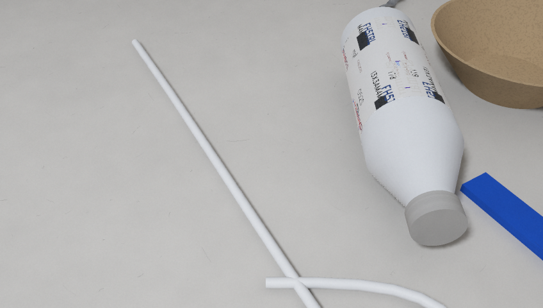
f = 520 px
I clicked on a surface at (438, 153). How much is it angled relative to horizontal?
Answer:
28°
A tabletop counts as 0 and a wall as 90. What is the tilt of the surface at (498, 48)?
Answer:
52°
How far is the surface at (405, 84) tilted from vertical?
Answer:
83°
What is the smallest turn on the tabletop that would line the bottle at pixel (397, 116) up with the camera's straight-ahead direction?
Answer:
1°
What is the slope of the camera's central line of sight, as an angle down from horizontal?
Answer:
43°
